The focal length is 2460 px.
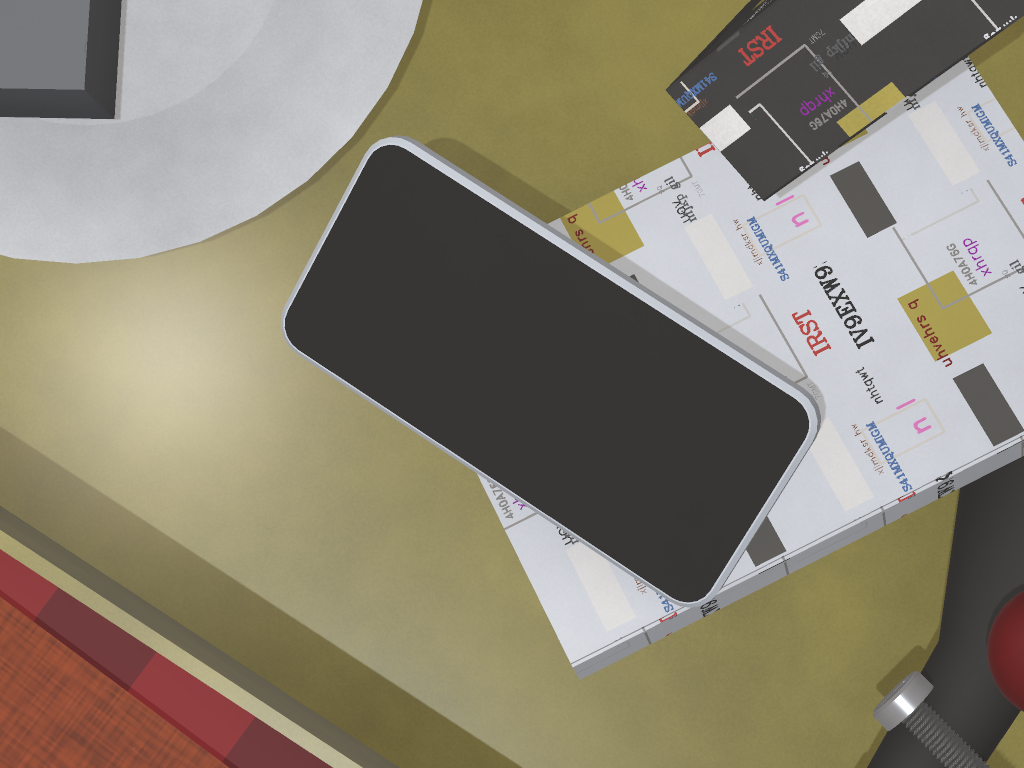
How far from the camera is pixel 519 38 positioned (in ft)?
2.66

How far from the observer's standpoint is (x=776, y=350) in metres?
0.73

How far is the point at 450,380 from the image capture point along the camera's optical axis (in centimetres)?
71.1

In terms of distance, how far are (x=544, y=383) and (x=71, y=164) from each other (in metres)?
0.19

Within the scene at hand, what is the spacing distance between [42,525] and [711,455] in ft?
0.76

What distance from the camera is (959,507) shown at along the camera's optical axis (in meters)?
0.76

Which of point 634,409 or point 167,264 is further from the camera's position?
point 167,264

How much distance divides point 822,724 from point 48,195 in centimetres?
30.0

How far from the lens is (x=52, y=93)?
761mm

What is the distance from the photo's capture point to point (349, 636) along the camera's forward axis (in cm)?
78.6

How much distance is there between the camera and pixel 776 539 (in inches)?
27.99

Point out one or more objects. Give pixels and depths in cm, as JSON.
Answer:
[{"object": "phone", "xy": [548, 371], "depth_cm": 70.0}]

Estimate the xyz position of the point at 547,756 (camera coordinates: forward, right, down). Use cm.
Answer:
(78.2, 1.1, 11.9)

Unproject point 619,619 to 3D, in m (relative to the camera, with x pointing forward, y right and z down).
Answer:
(0.710, 0.031, 0.068)

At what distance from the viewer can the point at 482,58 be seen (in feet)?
2.65

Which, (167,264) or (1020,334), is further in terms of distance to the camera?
(167,264)

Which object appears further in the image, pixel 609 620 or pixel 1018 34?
pixel 1018 34

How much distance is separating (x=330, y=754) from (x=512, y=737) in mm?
128
